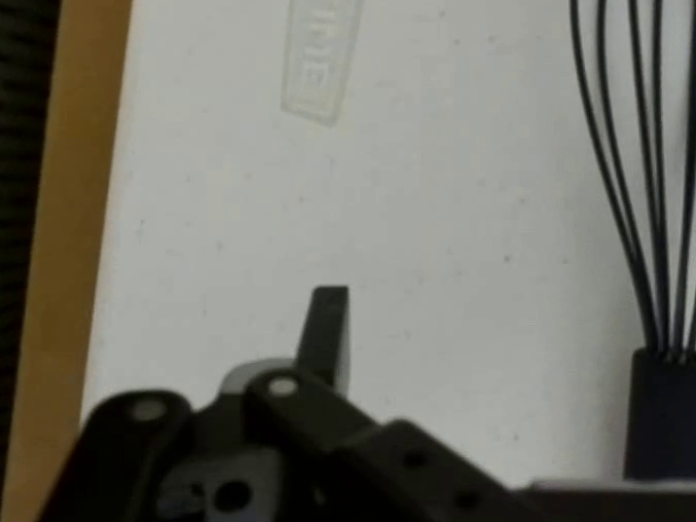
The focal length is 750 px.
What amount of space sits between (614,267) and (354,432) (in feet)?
0.43

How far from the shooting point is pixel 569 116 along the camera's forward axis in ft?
0.67

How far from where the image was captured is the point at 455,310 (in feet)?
0.69

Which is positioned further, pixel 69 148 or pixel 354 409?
pixel 69 148

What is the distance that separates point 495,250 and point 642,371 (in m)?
0.05

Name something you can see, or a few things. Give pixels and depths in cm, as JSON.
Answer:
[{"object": "whisk", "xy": [672, 417], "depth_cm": 18.7}]

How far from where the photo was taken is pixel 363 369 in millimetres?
216

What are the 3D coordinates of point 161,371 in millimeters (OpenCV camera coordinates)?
(-52, 31, 223)

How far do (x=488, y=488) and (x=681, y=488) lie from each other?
0.03m

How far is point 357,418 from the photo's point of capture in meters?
0.11

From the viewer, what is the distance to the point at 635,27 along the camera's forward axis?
0.20m

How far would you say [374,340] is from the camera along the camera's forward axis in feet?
0.71

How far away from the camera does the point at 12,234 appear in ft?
1.04

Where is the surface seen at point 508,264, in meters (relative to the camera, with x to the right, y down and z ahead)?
(0.045, 0.001, 0.209)

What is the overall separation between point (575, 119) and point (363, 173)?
6.1cm

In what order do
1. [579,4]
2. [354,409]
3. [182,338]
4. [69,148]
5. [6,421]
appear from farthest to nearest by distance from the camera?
[6,421], [69,148], [182,338], [579,4], [354,409]

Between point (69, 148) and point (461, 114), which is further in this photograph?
point (69, 148)

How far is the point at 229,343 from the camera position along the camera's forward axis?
220 mm
